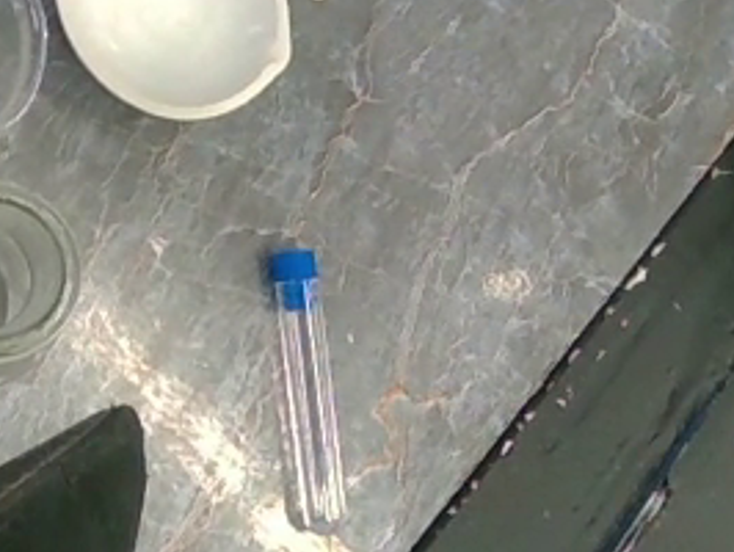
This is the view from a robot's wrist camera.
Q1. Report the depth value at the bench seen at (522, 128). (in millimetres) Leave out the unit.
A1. 381

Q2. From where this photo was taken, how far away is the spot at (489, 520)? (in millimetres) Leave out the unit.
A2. 357

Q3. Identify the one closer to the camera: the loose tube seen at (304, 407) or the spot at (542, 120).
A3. loose tube seen at (304, 407)

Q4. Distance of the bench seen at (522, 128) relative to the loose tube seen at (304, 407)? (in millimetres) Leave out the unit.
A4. 129

